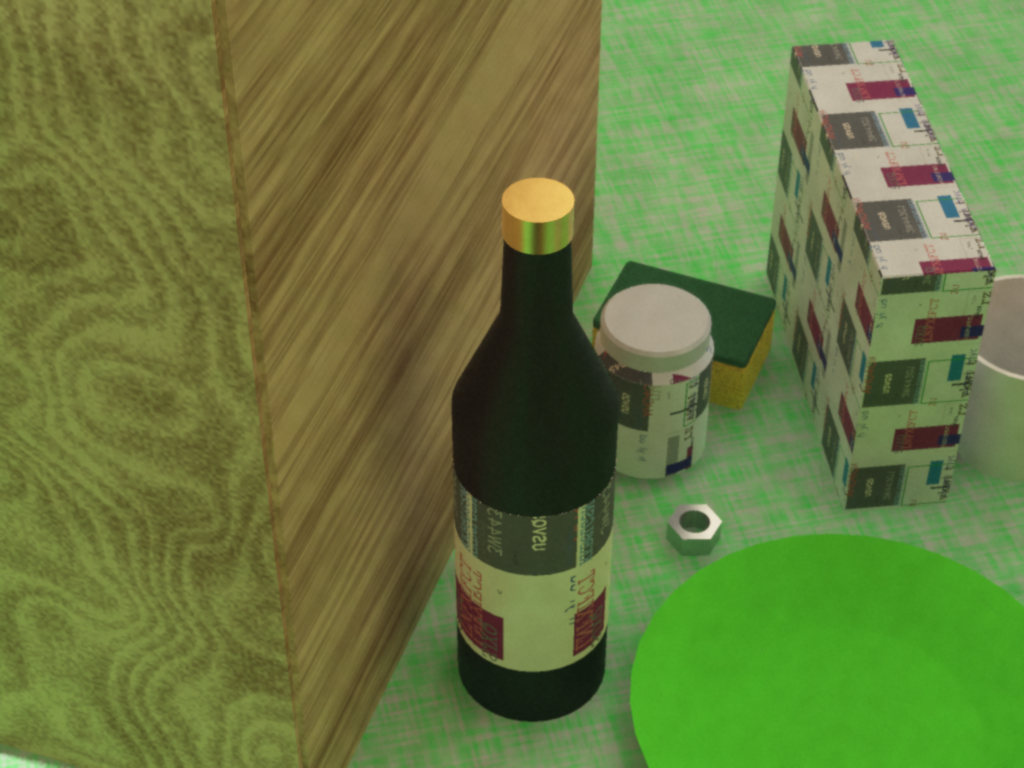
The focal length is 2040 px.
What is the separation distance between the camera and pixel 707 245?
1.296 metres

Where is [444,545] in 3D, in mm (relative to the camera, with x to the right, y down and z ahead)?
(-36, 86, 1085)

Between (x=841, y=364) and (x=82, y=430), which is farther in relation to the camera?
(x=841, y=364)

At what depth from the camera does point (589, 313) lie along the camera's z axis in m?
1.248

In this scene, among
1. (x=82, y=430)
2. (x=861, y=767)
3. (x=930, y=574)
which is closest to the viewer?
(x=82, y=430)

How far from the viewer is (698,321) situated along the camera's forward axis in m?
1.096

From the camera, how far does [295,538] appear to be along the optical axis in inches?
33.31

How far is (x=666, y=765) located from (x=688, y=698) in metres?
0.051

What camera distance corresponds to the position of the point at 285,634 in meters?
0.873

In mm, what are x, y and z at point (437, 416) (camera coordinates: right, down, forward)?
(-37, 16, 1014)

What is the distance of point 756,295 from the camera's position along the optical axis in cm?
120.0

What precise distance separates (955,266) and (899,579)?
0.560 ft

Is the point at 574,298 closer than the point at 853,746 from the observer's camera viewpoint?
No

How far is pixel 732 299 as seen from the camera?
47.12 inches

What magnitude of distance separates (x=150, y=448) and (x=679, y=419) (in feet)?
1.233

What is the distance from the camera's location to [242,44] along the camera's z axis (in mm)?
678

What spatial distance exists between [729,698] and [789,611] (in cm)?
6.4
